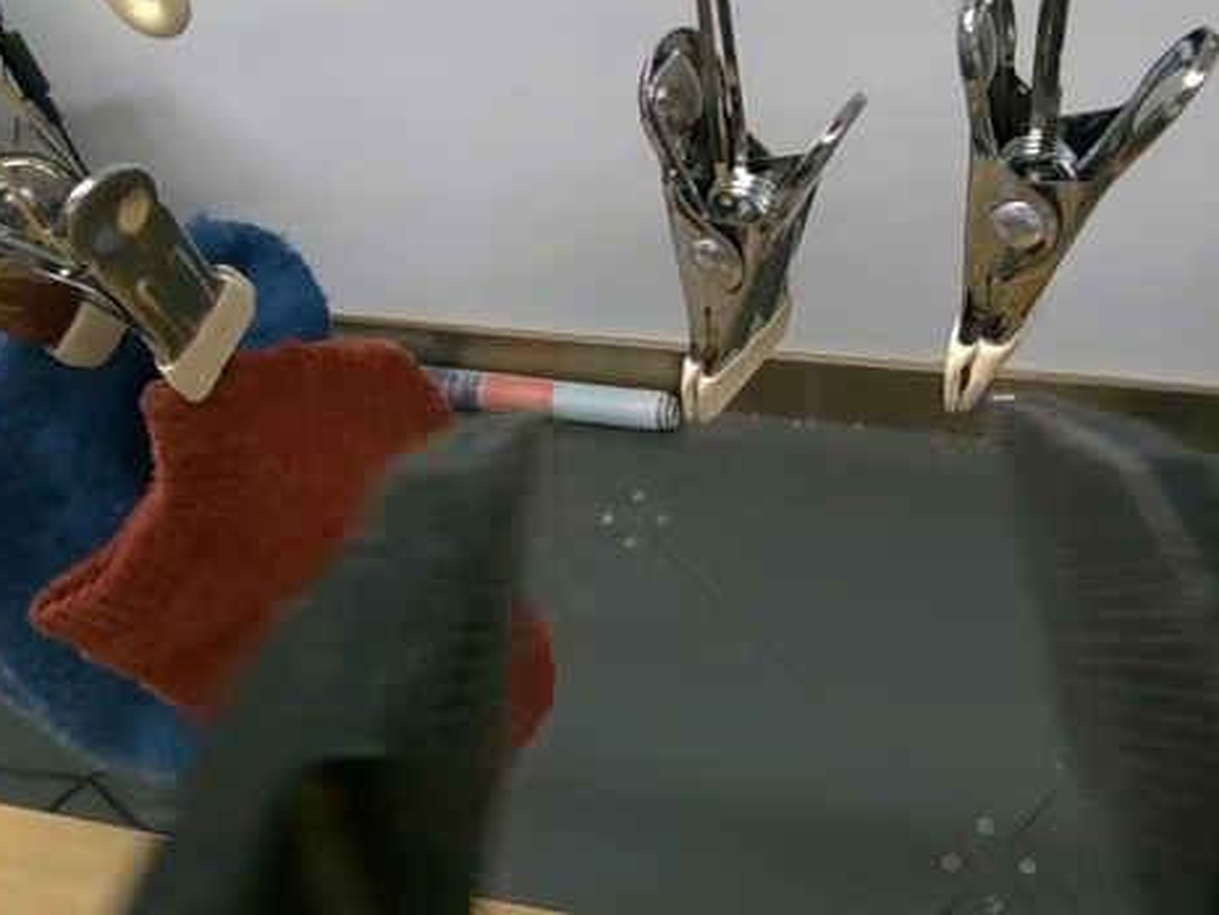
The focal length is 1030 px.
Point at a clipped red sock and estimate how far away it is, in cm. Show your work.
Position in the image: (268, 470)
Endpoints: (92, 656), (349, 342)
Size in the image = √((349 - 92)² + (656 - 342)²) = 406 px
Real size ≈ 7.5 cm
Depth = focal length × real size / size in the image = 1030 × 7.5 / 406 = 19.0 cm
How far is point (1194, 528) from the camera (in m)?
0.073
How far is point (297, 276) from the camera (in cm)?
21.3
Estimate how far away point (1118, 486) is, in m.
0.081
